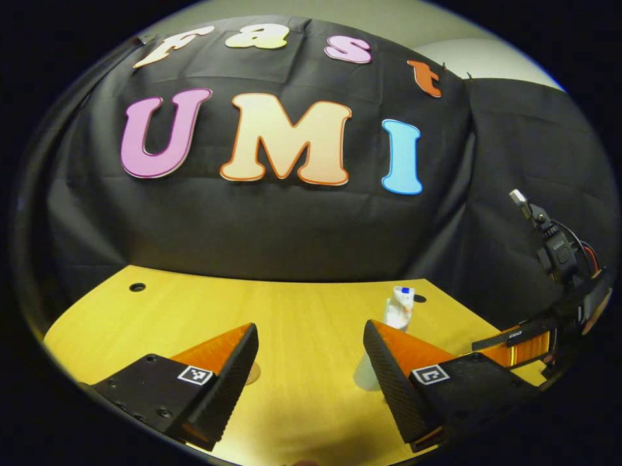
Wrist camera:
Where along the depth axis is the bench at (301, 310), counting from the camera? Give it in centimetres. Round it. 49 centimetres.
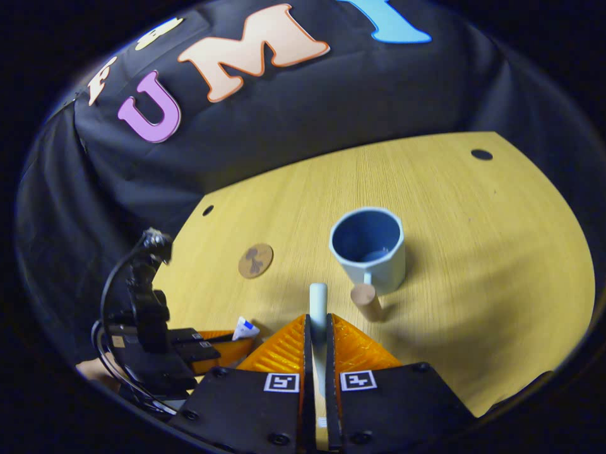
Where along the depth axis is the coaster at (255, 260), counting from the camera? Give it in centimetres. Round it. 39 centimetres.
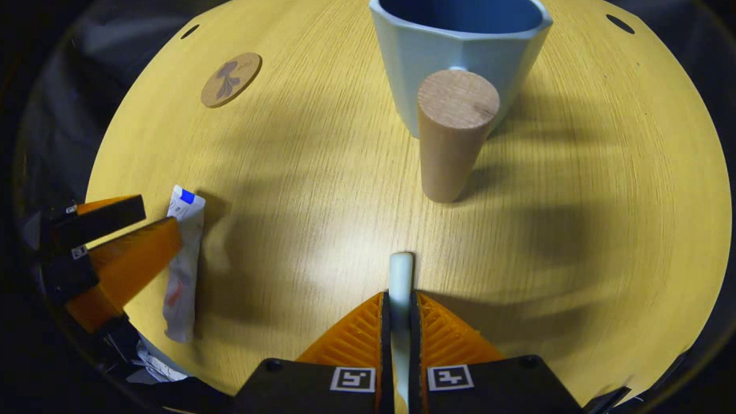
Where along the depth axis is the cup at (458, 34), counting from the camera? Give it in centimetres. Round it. 6 centimetres.
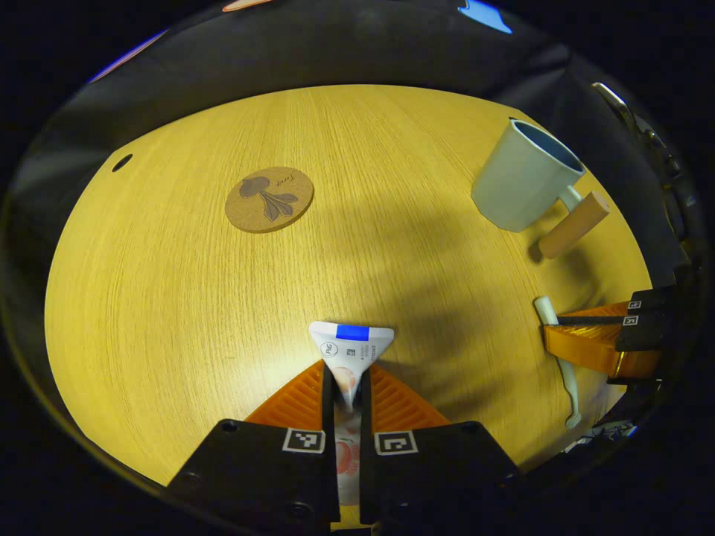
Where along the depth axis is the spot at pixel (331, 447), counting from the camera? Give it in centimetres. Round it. 6 centimetres.
